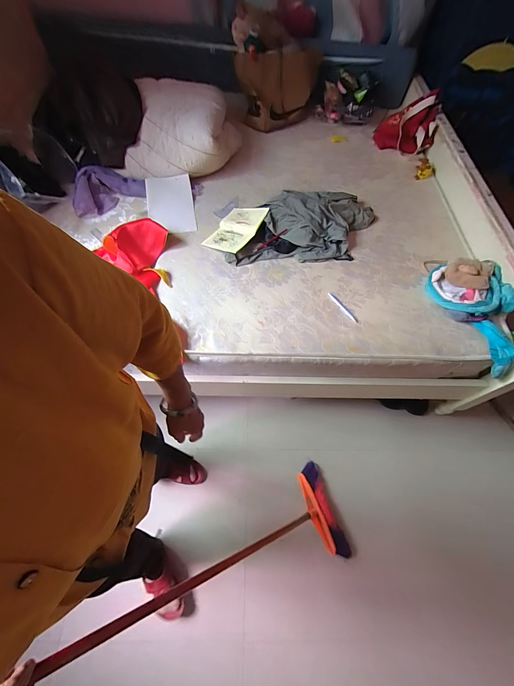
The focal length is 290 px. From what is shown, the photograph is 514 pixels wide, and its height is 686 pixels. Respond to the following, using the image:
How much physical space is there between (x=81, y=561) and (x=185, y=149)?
4.077 feet

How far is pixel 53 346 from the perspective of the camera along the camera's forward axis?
0.217 metres

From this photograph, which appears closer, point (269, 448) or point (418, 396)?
point (418, 396)

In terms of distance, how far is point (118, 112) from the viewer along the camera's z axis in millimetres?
1044

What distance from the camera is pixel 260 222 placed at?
1069mm

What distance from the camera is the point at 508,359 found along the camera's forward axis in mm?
851

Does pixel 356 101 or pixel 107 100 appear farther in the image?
pixel 356 101

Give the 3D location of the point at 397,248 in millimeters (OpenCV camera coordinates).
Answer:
(539, -361, 1110)

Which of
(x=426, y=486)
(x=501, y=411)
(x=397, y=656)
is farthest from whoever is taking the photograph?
(x=501, y=411)

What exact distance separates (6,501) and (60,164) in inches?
49.33

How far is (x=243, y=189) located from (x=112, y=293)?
1.063m

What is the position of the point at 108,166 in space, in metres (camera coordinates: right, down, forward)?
(-0.564, -0.671, 1.101)

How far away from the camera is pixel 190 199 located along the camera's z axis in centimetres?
113.0

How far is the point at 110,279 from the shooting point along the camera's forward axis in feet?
0.949

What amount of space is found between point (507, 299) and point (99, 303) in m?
1.129

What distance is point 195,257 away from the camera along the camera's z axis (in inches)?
41.23

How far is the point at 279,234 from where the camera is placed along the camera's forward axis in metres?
1.066

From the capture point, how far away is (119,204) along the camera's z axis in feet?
3.666

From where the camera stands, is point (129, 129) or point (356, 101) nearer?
point (129, 129)

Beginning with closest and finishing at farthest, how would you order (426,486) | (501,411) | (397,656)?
(397,656)
(426,486)
(501,411)

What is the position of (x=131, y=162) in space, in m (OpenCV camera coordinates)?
(-0.479, -0.684, 1.101)

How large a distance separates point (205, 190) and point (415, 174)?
35.82 inches

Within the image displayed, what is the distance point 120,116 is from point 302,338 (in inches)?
40.72
